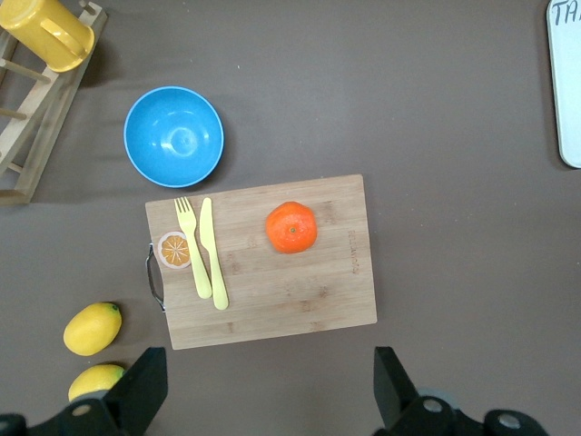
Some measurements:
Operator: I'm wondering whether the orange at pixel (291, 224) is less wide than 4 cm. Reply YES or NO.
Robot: NO.
